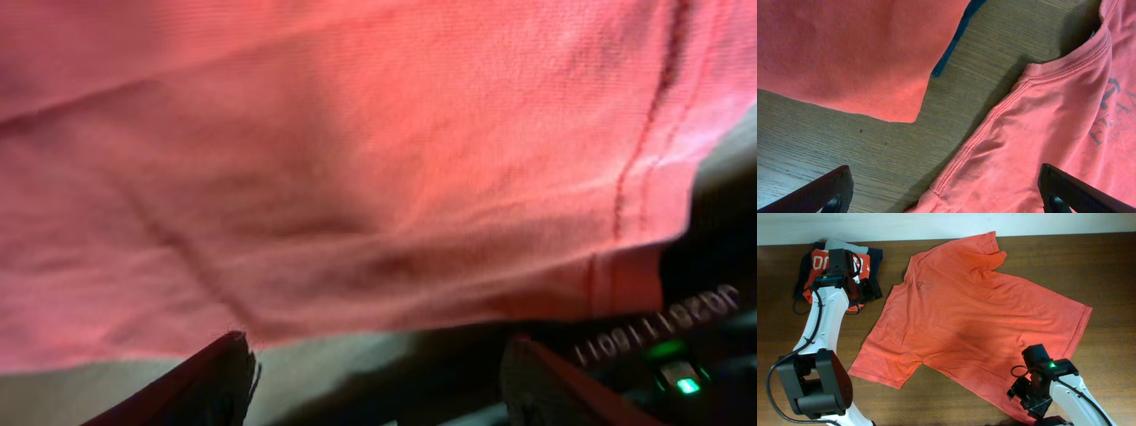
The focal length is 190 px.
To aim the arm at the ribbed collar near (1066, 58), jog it 136 millimetres right and 27 millimetres up.
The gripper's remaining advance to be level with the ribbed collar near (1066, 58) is 148 millimetres.
